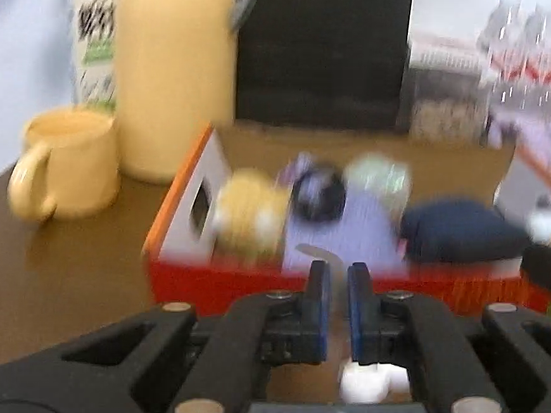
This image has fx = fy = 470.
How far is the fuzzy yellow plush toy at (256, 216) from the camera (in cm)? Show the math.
True size ≈ 5.2 cm
Edges: (213, 210), (285, 220)
Apparent size = √((285 − 213)² + (220 − 210)²) = 73 px
Distance from the camera = focal length × true size ÷ apparent size = 470 × 5.2 ÷ 73 = 33.5 cm
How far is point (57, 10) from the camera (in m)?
0.66
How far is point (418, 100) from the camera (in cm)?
61.2
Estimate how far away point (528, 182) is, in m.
0.45
